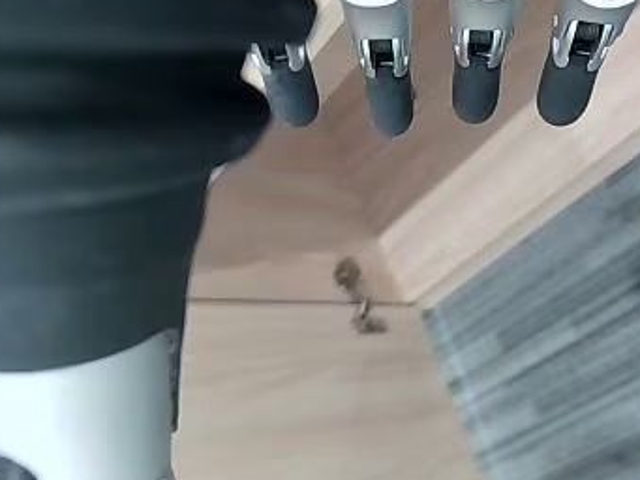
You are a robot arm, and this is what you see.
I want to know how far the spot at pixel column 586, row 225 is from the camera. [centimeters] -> 68.2 cm
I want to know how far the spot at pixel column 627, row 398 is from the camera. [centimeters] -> 63.5 cm
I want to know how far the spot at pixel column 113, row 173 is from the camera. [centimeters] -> 4.9 cm
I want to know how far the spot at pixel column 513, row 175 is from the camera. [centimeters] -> 70.0 cm
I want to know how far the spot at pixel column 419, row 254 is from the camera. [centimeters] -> 78.5 cm
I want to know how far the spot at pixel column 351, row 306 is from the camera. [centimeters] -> 71.8 cm
